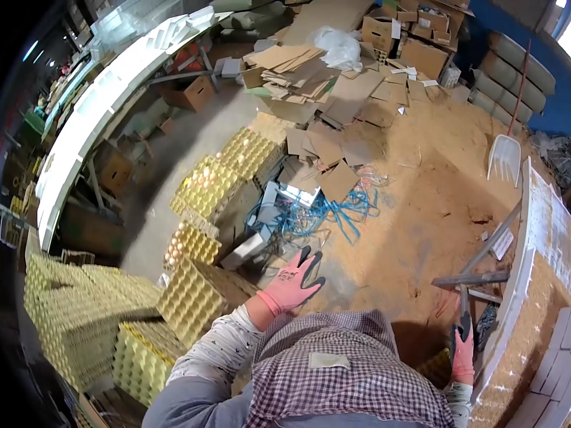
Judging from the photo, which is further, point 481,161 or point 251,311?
point 481,161

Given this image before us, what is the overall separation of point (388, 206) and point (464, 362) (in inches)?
49.51

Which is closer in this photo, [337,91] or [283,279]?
[283,279]

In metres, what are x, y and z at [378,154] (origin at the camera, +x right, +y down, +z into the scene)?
(0.698, -0.469, 1.540)

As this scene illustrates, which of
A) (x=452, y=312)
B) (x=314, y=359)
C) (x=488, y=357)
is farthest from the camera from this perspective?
(x=452, y=312)

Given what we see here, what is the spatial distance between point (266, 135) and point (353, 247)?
35.90 inches

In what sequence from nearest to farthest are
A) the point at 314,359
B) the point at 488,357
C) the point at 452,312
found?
1. the point at 314,359
2. the point at 488,357
3. the point at 452,312

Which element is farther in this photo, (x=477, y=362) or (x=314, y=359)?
(x=477, y=362)

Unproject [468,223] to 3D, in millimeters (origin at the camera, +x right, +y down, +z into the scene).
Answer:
(1434, 71, 1300)

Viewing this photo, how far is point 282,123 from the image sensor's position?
1356 millimetres

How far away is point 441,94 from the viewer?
164.7 cm

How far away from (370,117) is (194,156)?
5.070ft

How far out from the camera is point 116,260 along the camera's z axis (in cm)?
166.6

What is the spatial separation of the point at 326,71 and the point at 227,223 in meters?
1.037

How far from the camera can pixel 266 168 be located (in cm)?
134.4

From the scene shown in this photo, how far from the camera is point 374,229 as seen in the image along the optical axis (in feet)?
4.554

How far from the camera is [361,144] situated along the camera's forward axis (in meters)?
1.555

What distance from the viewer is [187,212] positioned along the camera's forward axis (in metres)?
1.271

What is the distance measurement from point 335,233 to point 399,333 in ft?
2.608

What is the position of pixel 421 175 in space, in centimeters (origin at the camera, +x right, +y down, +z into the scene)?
(104.8, -31.0, 145.8)

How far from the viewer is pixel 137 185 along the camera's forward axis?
179.3 centimetres

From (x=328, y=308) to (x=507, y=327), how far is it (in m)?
1.024

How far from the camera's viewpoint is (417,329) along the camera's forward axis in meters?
1.096
